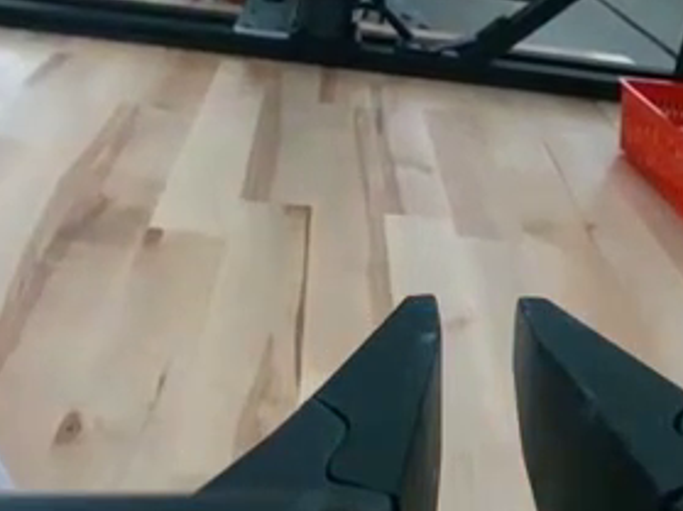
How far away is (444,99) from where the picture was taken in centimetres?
65.7

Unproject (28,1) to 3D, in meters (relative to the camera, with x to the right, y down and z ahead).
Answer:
(-0.265, -0.217, 0.680)

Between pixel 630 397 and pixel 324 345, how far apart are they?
1.008ft

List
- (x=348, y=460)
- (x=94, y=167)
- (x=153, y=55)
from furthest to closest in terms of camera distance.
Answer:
(x=153, y=55) > (x=94, y=167) > (x=348, y=460)

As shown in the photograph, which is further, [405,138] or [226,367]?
[405,138]

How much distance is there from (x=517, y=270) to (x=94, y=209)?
24.2cm

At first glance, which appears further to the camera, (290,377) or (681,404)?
(290,377)

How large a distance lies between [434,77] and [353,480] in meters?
0.66

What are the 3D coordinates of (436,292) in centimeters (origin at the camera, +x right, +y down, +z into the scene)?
(5.2, 1.9, 42.5)

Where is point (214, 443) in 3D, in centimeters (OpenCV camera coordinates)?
(-4.8, 7.2, 31.8)

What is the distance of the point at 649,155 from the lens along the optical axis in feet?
1.89

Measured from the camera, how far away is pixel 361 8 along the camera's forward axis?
27.33 inches

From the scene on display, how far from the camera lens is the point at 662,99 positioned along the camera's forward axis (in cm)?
62.4

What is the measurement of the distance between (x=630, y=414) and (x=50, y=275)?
36.7 cm

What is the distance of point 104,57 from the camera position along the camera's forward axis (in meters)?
0.64

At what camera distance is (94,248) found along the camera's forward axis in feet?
1.39

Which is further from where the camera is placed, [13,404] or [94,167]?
[94,167]

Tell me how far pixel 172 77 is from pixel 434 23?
286mm

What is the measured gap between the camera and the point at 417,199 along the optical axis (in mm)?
509

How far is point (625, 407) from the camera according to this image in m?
0.07

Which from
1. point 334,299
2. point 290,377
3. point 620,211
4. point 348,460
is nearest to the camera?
point 348,460

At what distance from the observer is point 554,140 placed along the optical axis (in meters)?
0.62

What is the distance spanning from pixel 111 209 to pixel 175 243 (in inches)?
1.93
